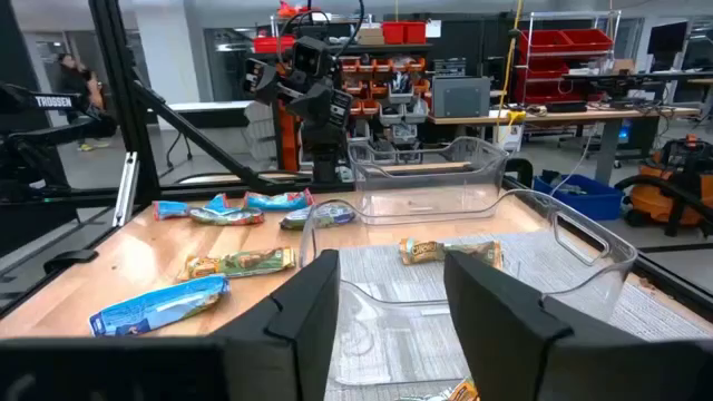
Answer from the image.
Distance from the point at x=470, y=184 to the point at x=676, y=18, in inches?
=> around 217.3 in
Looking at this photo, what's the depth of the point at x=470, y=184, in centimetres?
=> around 61.5 cm
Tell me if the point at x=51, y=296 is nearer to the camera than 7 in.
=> no
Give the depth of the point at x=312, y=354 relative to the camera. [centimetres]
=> around 7.0 cm
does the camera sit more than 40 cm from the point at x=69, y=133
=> yes
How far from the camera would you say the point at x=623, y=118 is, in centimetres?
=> around 238.7 cm
